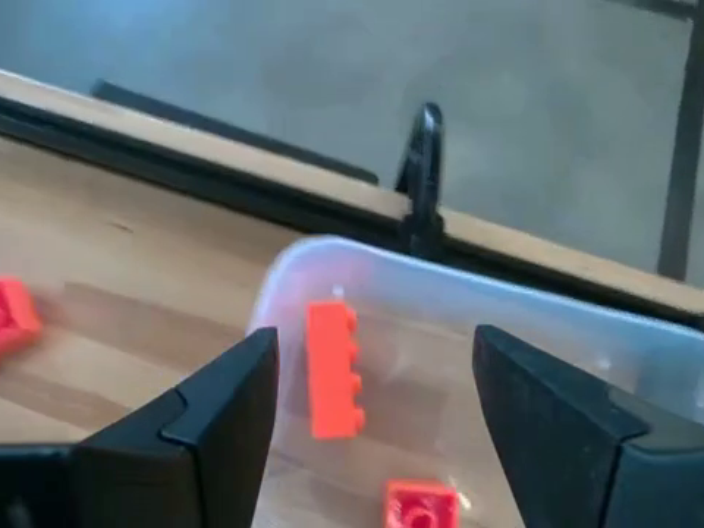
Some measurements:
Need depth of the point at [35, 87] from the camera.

12.1 inches

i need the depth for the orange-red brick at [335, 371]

9.0 inches

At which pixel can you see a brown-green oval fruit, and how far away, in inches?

Not in frame

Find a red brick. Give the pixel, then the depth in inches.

[423, 508], 8.6 inches

